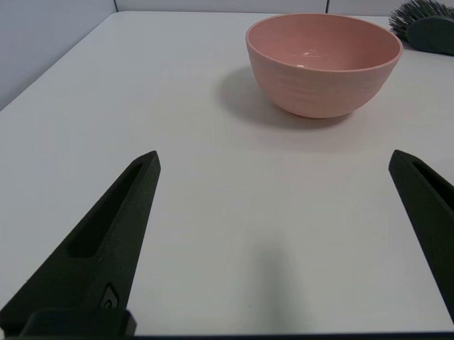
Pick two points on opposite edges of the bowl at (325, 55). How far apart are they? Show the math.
Actual size ≈ 12.4 cm
Edges: (251, 66), (394, 66)
Apparent size = 394 − 251 = 143 px
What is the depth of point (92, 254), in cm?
8.0
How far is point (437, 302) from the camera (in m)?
0.181
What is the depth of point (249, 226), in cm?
22.1
